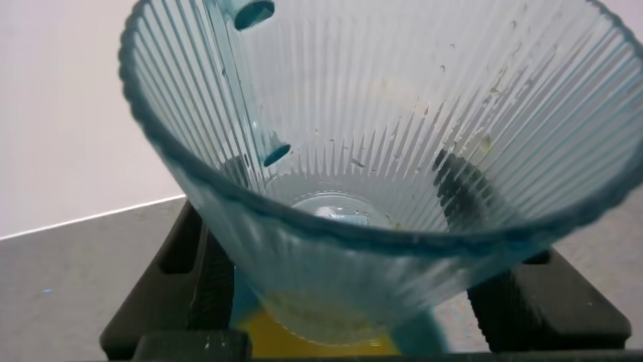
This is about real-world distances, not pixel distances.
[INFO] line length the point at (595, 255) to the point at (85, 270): 621 mm
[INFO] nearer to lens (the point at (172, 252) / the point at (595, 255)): the point at (172, 252)
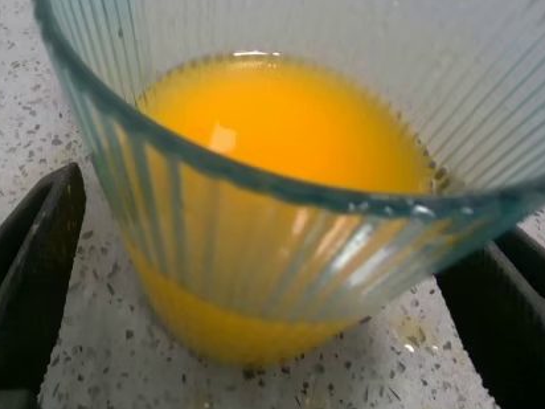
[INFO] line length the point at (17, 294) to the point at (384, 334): 113 mm
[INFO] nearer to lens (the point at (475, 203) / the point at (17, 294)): the point at (475, 203)
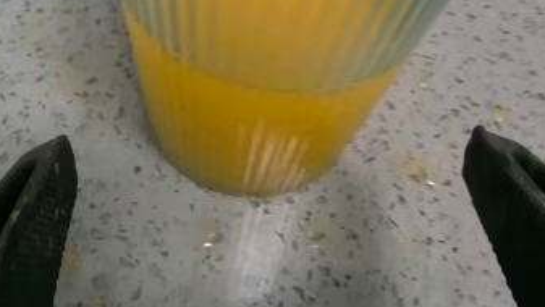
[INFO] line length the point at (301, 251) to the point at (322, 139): 41 mm
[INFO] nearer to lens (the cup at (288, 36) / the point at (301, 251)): the cup at (288, 36)
